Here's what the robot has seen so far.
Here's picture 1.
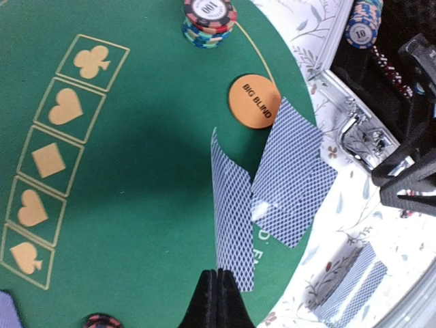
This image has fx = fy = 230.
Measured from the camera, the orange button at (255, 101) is 19 centimeters away.
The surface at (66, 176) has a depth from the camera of 16 centimeters.
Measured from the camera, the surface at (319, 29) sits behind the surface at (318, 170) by 4 centimeters.
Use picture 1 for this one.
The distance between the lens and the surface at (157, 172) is 17 centimeters.
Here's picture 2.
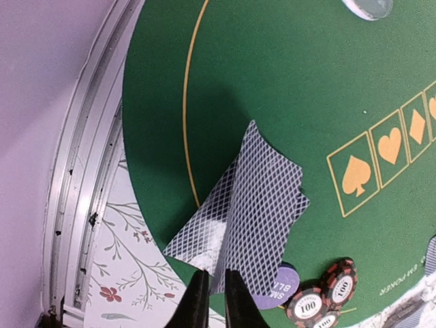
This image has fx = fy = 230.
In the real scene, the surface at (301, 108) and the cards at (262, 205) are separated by 7 centimeters, point to point.
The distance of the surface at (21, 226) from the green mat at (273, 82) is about 22 centimeters.
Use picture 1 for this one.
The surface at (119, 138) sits 17 centimeters from the camera.
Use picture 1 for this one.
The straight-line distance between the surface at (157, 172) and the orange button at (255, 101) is 10 centimeters.
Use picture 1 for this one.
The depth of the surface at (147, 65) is 18 centimeters.
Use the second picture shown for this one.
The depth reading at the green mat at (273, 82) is 13 centimeters.
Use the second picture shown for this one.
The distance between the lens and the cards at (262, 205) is 12 centimeters.
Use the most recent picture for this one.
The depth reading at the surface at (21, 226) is 14 centimeters.
